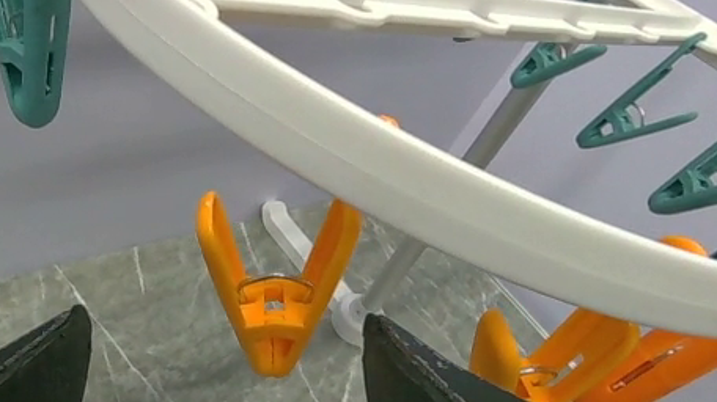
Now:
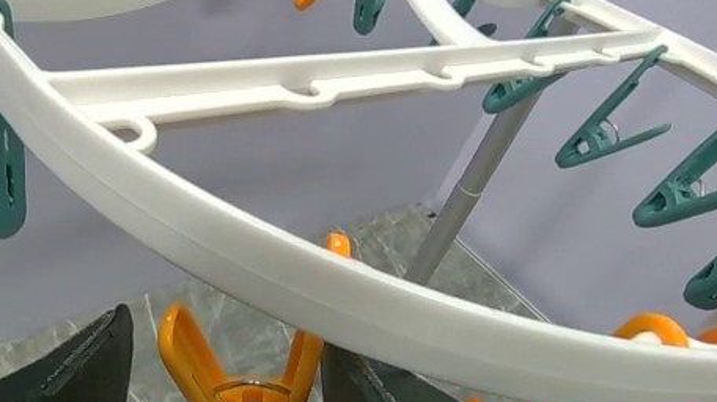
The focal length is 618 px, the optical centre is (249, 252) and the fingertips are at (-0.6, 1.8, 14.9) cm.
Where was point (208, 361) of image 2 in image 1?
[233, 261]
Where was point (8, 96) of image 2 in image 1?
out of view
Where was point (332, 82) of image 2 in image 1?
[384, 5]
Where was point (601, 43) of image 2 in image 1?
[643, 20]
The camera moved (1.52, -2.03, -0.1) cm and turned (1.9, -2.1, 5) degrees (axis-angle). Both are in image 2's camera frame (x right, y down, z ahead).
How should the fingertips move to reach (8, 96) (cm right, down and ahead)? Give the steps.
Match in image 1: out of view, so can't triangulate
Depth: about 13.3 cm
Right of the camera = (x - centre x) * depth / focal length = (8 - 249) * 13.3 / 618 = -5.2 cm
Down from the camera = (y - centre y) * depth / focal length = (96 - 252) * 13.3 / 618 = -3.4 cm
Offset = (right, down, depth) - fingertips = (-5.2, -3.4, 13.3) - (-0.6, 1.8, 14.9) = (-4.6, -5.2, -1.6) cm
Between the fingers? no
